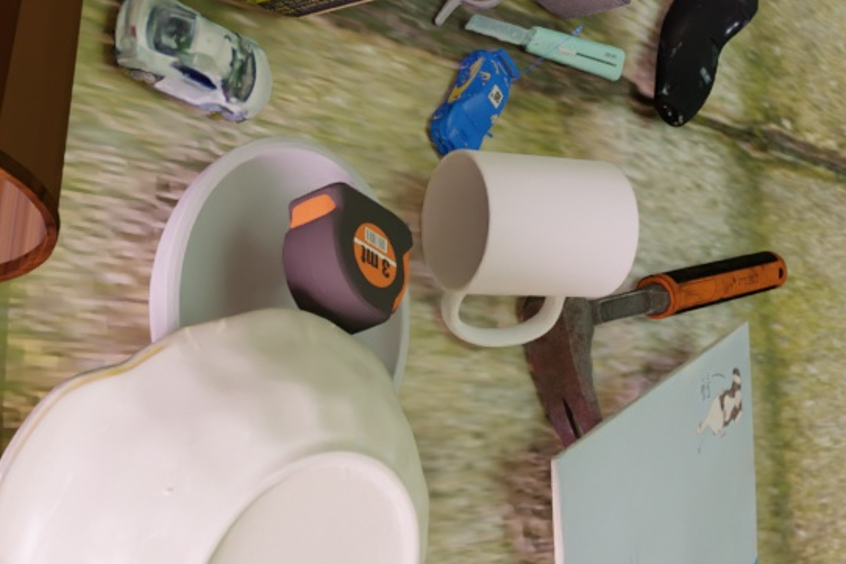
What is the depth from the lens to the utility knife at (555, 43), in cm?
88.7
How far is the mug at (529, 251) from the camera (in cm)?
76.1
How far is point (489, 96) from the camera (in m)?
0.784
